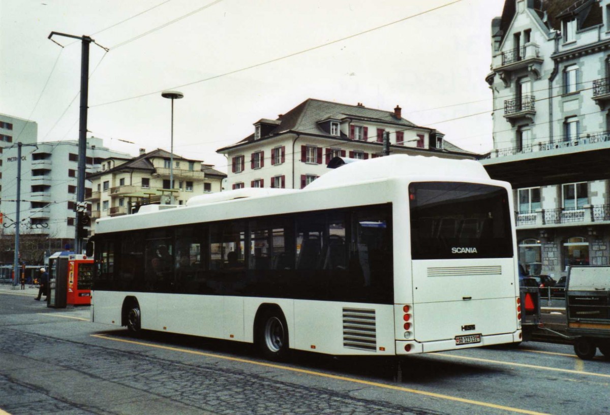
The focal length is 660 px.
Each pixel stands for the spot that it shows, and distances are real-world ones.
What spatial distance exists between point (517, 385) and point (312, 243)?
3625 mm

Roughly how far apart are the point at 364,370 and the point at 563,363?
10.9ft

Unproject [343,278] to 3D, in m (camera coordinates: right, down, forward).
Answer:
(0.56, 1.05, 9.70)

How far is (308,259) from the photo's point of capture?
10.4 metres

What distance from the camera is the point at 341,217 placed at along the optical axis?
9.84 meters

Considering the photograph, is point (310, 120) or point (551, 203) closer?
point (551, 203)

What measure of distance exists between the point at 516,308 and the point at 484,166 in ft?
21.2

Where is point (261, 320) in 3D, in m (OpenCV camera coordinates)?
(-0.76, 1.98, 11.51)

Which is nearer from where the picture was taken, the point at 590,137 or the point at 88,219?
the point at 88,219

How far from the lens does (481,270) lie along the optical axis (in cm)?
962

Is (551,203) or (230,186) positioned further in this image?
(230,186)

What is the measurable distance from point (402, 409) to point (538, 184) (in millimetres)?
11731

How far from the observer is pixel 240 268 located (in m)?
11.9

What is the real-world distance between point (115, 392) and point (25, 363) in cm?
352

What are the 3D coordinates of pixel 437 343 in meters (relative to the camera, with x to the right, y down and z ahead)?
(1.80, 1.85, 8.98)

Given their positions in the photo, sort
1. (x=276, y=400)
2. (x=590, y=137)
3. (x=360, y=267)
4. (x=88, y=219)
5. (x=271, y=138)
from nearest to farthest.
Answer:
(x=276, y=400), (x=360, y=267), (x=88, y=219), (x=590, y=137), (x=271, y=138)

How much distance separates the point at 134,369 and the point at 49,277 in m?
21.3

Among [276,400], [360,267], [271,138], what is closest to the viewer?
[276,400]

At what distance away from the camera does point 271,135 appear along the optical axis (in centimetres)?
6669

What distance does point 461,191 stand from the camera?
9.64 metres

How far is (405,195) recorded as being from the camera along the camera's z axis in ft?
29.6

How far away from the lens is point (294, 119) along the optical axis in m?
68.9

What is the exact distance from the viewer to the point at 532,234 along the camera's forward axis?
45.0 metres
